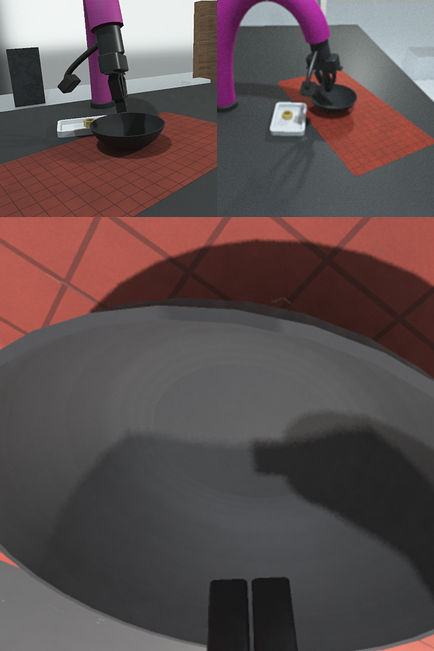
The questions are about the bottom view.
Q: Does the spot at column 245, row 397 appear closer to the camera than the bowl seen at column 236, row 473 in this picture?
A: yes
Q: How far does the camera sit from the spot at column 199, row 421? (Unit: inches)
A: 7.0 in
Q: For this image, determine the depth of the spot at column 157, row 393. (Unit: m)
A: 0.171 m
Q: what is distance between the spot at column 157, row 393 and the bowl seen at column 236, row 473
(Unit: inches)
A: 1.9 in
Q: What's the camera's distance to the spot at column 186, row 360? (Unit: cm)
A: 15.7 cm
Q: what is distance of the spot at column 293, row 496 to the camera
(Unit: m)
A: 0.198 m
